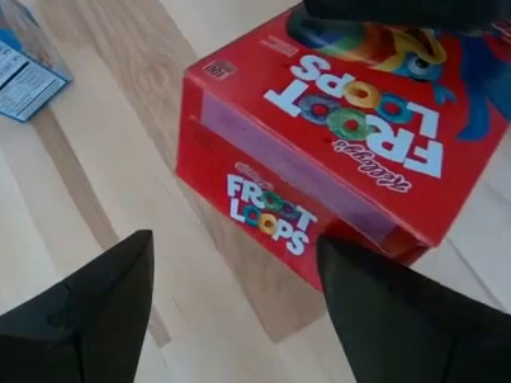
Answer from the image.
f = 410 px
(1) What is the current distance between the fingertips and the box at (348, 114) in m? Return JSON.
Solution: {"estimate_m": 0.044}
